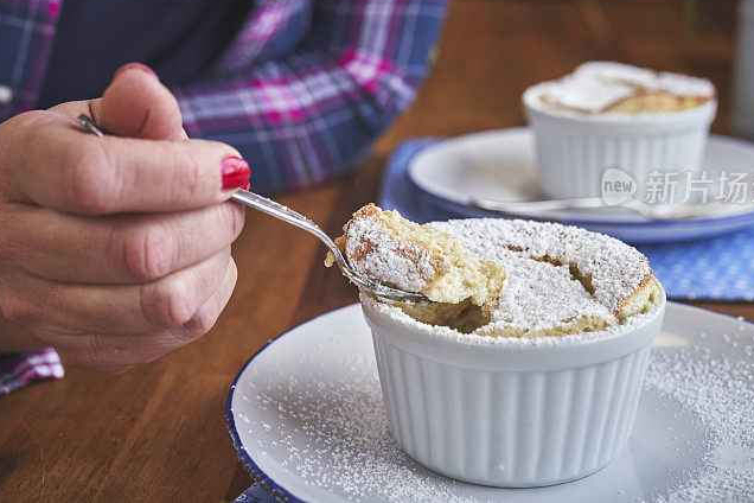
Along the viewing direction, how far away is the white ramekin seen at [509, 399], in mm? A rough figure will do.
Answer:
471
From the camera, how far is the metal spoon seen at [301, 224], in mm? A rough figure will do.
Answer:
492
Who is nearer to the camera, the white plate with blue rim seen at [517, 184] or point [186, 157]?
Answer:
point [186, 157]
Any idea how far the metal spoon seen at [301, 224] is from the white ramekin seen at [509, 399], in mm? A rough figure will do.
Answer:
89
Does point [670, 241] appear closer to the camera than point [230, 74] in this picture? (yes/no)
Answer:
yes
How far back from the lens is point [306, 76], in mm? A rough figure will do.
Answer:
860
